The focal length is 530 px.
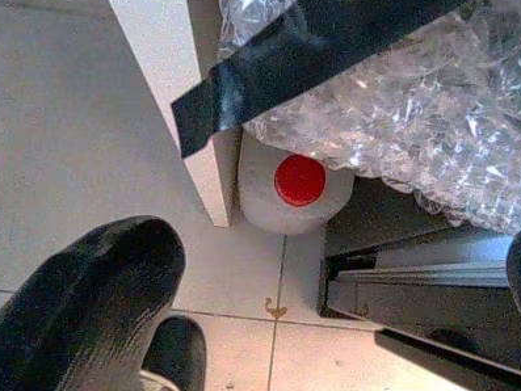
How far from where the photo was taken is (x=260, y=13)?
0.348 ft

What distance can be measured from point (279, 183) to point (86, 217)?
0.301 m

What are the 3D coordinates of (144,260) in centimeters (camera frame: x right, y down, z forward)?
(-1.9, 1.1, 9.1)

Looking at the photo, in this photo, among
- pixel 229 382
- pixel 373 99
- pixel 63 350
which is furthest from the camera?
pixel 229 382

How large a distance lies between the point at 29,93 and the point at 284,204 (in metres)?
0.390

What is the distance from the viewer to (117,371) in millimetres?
81

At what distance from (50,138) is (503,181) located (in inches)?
25.36

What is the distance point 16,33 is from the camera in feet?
2.270

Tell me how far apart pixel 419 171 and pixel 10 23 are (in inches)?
27.59

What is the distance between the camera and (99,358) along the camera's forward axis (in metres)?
0.074

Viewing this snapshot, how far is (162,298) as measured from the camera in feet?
0.332

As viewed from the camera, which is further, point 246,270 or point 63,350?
point 246,270

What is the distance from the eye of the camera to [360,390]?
2.142 ft

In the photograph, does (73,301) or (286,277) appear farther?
(286,277)

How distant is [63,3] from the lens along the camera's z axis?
696mm

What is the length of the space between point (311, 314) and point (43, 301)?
615mm

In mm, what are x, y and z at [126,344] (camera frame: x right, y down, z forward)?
(-21, 23, 84)

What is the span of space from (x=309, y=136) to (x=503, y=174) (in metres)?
0.045

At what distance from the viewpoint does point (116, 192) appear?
2.200ft

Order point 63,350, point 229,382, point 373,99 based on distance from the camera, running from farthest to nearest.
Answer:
1. point 229,382
2. point 373,99
3. point 63,350

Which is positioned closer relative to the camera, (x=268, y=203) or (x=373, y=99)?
(x=373, y=99)

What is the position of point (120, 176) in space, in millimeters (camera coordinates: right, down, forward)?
(-173, -24, 673)

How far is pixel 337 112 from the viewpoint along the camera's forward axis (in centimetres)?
11.5
